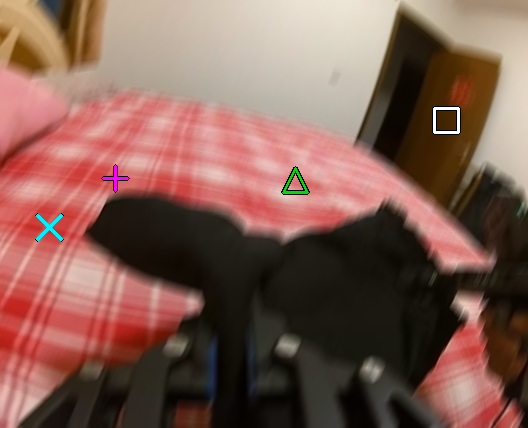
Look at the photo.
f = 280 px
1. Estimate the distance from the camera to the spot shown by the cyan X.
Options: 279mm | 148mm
279mm
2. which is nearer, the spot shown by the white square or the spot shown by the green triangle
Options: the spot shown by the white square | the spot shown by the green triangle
the spot shown by the green triangle
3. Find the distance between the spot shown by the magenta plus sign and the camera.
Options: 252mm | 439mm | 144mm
439mm
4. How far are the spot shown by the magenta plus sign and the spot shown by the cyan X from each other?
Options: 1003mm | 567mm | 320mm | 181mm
181mm
